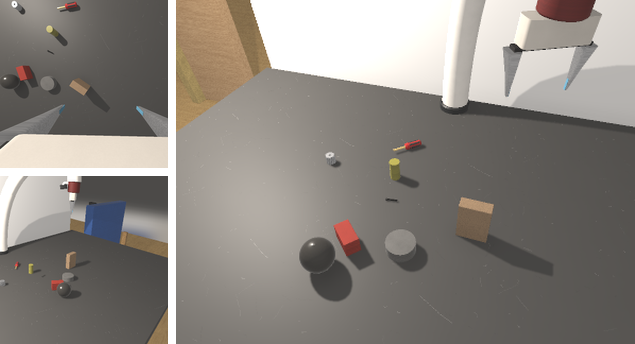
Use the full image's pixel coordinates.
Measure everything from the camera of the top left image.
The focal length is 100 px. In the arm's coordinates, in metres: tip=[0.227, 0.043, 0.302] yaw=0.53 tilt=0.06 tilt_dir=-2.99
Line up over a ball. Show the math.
Ball: pixel (9, 81)
Spot straight below the gripper: (101, 80)
Error right in the picture ≈ -0.368 m
Error up in the picture ≈ -0.008 m
Picture right, in the arm's axes = (cos(yaw), sin(yaw)) = (cos(0.53), sin(0.53)) = (0.863, 0.506)
Picture up, in the arm's axes = (-sin(yaw), cos(yaw)) = (-0.506, 0.863)
Move = error right × picture right + error up × picture up = -0.368 × (0.863, 0.506) + (-0.008) × (-0.506, 0.863) = (-0.314, -0.193) m
Goal = tip + move = (0.227, 0.043) + (-0.314, -0.193) = (-0.087, -0.150) m
Length of the move = √((-0.314)² + (-0.193)²) = 0.369 m
Lined up to begin with (within 0.02 m)? 0.369 ≥ 0.02, so no
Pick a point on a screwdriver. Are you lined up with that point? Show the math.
Screwdriver: pixel (69, 5)
Spot straight below the gripper: (101, 80)
Error right in the picture ≈ -0.131 m
Error up in the picture ≈ 0.284 m
Picture right, in the arm's axes = (cos(yaw), sin(yaw)) = (cos(0.53), sin(0.53)) = (0.863, 0.506)
Picture up, in the arm's axes = (-sin(yaw), cos(yaw)) = (-0.506, 0.863)
Move = error right × picture right + error up × picture up = -0.131 × (0.863, 0.506) + 0.284 × (-0.506, 0.863) = (-0.257, 0.179) m
Goal = tip + move = (0.227, 0.043) + (-0.257, 0.179) = (-0.030, 0.222) m
Length of the move = √((-0.257)² + 0.179²) = 0.313 m
Lined up (within 0.02 m)? 0.313 ≥ 0.02, so no
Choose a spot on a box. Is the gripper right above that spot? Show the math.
Box: pixel (79, 86)
Spot straight below the gripper: (101, 80)
Error right in the picture ≈ -0.076 m
Error up in the picture ≈ -0.012 m
Picture right, in the arm's axes = (cos(yaw), sin(yaw)) = (cos(0.53), sin(0.53)) = (0.863, 0.506)
Picture up, in the arm's axes = (-sin(yaw), cos(yaw)) = (-0.506, 0.863)
Move = error right × picture right + error up × picture up = -0.076 × (0.863, 0.506) + (-0.012) × (-0.506, 0.863) = (-0.060, -0.049) m
Goal = tip + move = (0.227, 0.043) + (-0.060, -0.049) = (0.167, -0.006) m
Length of the move = √((-0.060)² + (-0.049)²) = 0.077 m
Lined up (within 0.02 m)? 0.077 ≥ 0.02, so no
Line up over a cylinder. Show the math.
Cylinder: pixel (48, 83)
Spot straight below the gripper: (101, 80)
Error right in the picture ≈ -0.226 m
Error up in the picture ≈ -0.015 m
Picture right, in the arm's axes = (cos(yaw), sin(yaw)) = (cos(0.53), sin(0.53)) = (0.863, 0.506)
Picture up, in the arm's axes = (-sin(yaw), cos(yaw)) = (-0.506, 0.863)
Move = error right × picture right + error up × picture up = -0.226 × (0.863, 0.506) + (-0.015) × (-0.506, 0.863) = (-0.187, -0.127) m
Goal = tip + move = (0.227, 0.043) + (-0.187, -0.127) = (0.040, -0.084) m
Length of the move = √((-0.187)² + (-0.127)²) = 0.226 m
Lined up to begin with (within 0.02 m)? 0.226 ≥ 0.02, so no
